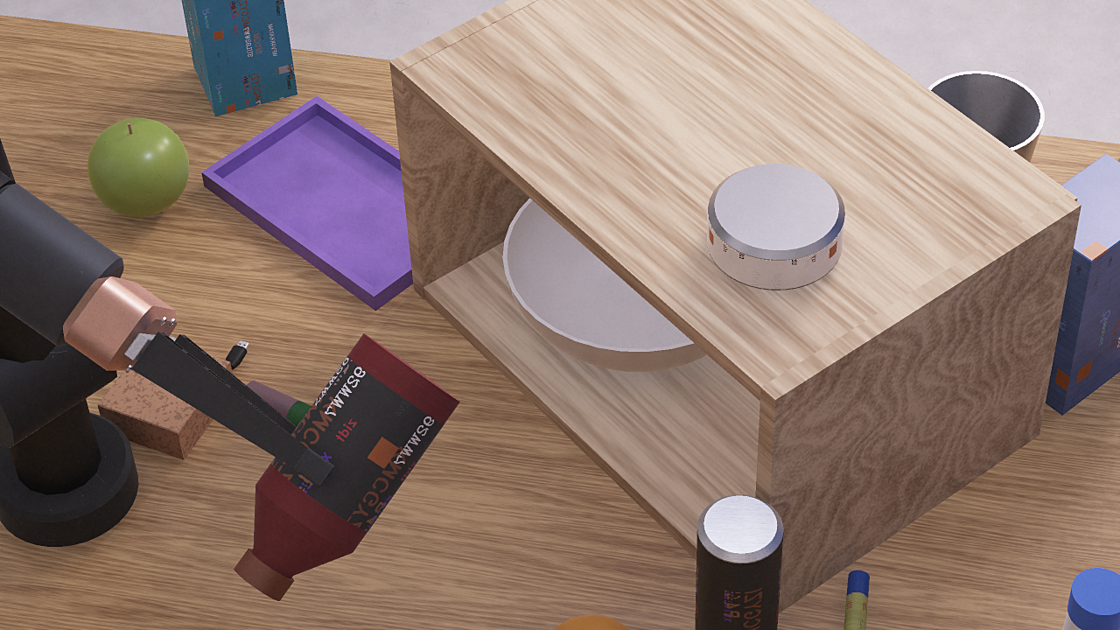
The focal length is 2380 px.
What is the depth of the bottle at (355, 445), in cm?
126.5
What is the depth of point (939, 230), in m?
1.503
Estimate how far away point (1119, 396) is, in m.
1.702
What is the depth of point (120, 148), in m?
1.809
